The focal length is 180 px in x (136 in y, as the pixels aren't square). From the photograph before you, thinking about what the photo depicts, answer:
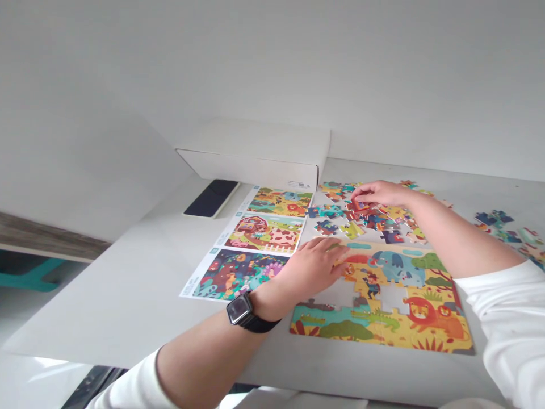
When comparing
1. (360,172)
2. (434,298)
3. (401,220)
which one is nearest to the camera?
(434,298)

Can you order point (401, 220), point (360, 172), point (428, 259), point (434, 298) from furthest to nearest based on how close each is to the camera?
point (360, 172) > point (401, 220) > point (428, 259) > point (434, 298)

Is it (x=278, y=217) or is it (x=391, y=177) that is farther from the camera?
(x=391, y=177)

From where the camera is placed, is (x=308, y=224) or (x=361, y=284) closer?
(x=361, y=284)

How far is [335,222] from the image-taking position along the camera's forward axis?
43.2cm

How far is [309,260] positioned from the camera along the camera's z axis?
0.963 feet

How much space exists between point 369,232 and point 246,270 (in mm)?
297

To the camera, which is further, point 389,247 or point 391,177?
point 391,177

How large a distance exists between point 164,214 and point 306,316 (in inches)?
18.24

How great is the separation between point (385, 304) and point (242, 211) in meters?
0.42

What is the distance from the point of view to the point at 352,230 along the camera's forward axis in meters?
0.40

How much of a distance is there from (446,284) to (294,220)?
388 millimetres

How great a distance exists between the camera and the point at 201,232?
485 mm

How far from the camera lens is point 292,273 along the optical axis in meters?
0.28

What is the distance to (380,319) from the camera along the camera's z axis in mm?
268

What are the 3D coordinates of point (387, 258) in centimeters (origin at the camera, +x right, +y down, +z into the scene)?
(24.8, 15.9, 33.7)

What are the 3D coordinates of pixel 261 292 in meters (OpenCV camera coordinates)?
(-0.015, 0.173, 0.276)

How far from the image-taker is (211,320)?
281mm

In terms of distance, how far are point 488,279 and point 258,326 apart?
0.35 metres

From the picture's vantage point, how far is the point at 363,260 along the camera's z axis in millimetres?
348

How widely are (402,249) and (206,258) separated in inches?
17.09

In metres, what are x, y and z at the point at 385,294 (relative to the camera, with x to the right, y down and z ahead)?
(0.213, 0.234, 0.294)

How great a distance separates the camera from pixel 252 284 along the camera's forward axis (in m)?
0.37
